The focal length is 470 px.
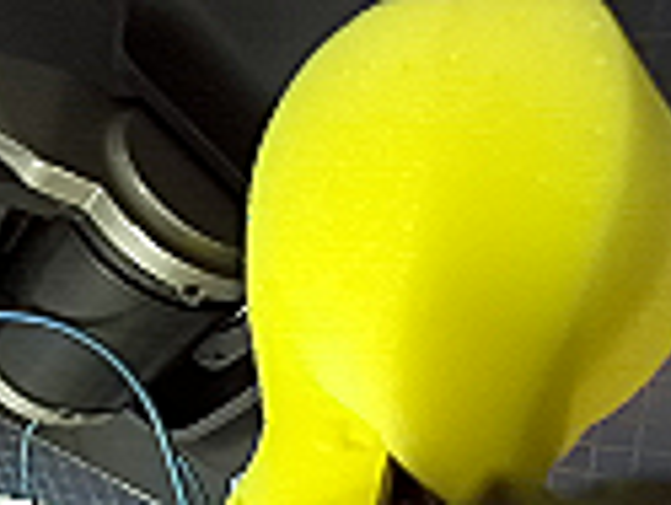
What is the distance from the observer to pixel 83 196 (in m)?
0.217

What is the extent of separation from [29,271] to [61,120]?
0.278ft

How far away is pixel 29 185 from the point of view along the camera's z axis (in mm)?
210

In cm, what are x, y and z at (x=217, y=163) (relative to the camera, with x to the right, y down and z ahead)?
(-6.4, -4.8, 25.9)

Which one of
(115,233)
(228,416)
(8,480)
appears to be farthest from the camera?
(8,480)

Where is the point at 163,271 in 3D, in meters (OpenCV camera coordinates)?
(-0.082, 0.009, 0.228)

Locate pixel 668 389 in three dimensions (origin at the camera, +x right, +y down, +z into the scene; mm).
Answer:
(443, 182, 602)

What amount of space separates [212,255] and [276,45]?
11.9 centimetres

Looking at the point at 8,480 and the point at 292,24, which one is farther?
the point at 8,480

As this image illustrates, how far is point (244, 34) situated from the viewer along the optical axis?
0.849 feet

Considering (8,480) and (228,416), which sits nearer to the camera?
(228,416)

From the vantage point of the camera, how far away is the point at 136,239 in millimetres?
222

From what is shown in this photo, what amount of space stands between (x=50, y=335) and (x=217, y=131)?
14.4cm

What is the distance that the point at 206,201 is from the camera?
9.79 inches

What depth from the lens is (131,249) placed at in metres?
0.224

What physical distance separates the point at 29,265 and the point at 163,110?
11.0 centimetres

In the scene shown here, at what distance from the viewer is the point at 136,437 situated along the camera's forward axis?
1.254ft

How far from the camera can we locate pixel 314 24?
0.813 ft

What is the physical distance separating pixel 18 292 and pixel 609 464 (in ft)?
2.482

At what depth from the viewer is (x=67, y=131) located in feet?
0.735

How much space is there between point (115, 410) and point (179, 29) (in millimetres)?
243

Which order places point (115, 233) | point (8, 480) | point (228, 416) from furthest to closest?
point (8, 480) → point (228, 416) → point (115, 233)

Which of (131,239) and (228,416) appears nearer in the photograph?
(131,239)
